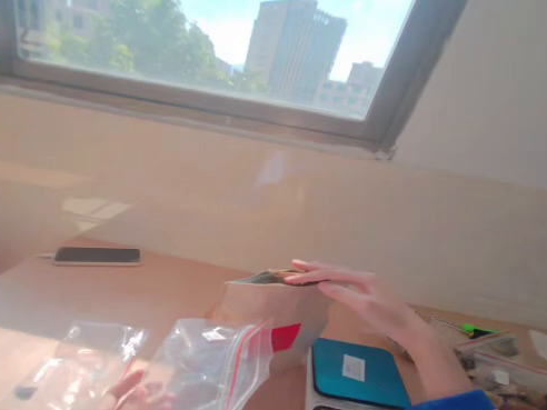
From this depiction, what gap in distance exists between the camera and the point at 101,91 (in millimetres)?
673

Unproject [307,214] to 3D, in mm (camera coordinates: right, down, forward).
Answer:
(84, 36, 900)

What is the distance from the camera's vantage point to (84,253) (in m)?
0.705

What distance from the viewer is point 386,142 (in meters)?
0.661

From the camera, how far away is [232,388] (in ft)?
0.876

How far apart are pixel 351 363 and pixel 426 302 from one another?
0.349 m

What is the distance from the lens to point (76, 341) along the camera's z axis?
1.477 ft

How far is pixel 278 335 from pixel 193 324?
0.364 feet

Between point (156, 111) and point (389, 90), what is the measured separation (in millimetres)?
411

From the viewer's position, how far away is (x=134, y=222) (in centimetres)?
90.0

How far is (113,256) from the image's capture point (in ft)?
2.357

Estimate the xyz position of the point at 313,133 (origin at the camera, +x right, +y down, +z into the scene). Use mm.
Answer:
(69, -166, 661)

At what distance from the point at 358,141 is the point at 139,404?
0.601 m

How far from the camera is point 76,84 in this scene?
26.49 inches

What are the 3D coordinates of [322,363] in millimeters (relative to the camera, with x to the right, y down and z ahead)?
(70, 304, 482)

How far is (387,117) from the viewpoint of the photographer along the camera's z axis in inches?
25.74
